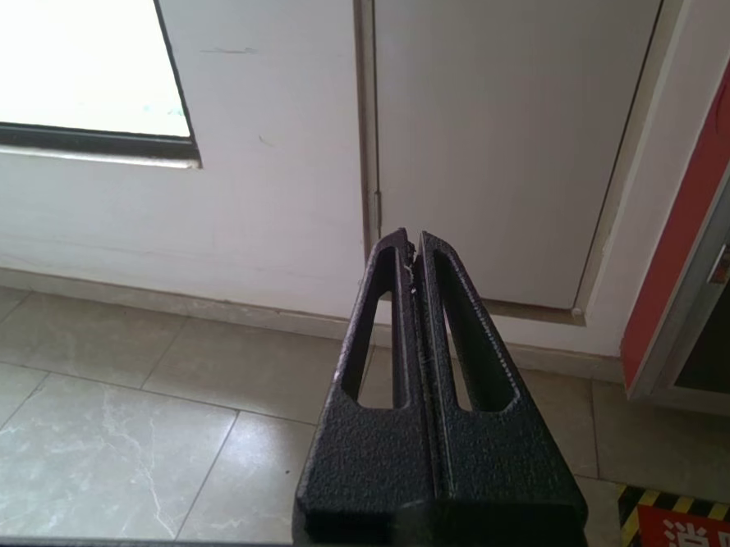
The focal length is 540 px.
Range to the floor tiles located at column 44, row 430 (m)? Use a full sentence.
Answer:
The distance between the lens and the floor tiles located at column 44, row 430 is 1.36 m.
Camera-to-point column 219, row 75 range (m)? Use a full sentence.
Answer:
Measured from the camera, point column 219, row 75 is 1.12 m away.
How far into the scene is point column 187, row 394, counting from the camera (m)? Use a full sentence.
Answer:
The camera sees point column 187, row 394 at a depth of 1.42 m.
